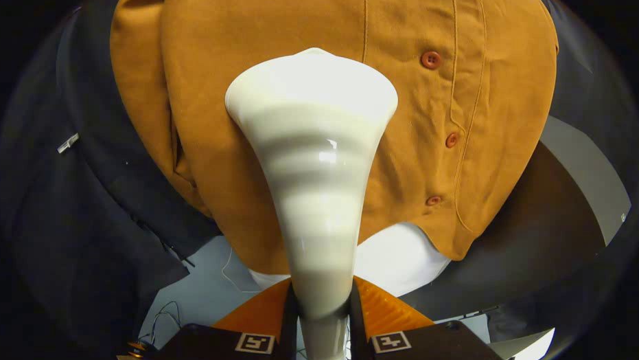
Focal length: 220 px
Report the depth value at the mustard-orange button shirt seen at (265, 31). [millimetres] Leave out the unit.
105
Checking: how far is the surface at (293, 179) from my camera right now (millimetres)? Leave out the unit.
117
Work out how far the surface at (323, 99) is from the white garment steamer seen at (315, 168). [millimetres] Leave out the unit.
43
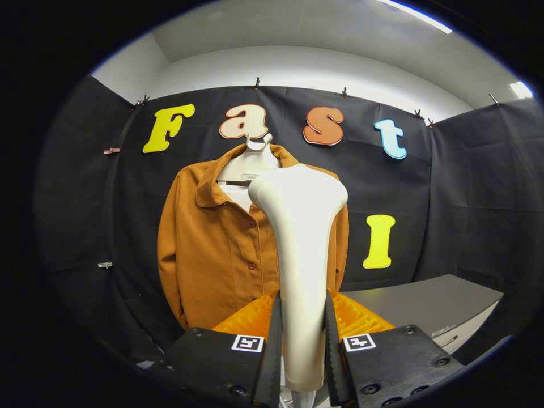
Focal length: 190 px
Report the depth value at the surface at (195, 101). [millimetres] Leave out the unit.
874
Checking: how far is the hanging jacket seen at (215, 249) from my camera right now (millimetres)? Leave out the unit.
367
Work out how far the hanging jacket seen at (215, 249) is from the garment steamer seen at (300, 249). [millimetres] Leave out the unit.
296
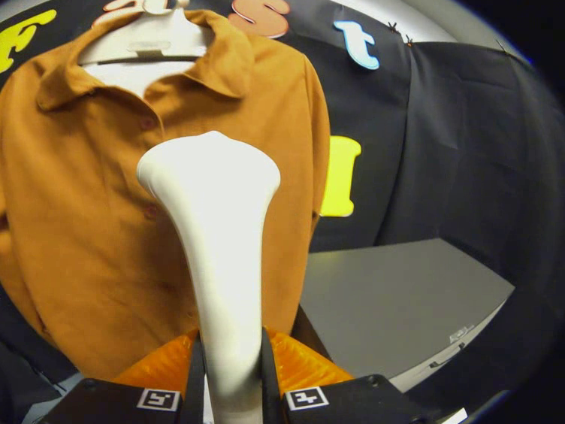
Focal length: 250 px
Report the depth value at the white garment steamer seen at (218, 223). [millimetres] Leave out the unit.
120
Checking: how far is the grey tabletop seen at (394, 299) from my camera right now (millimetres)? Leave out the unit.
339
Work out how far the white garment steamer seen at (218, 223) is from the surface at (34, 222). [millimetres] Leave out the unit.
211
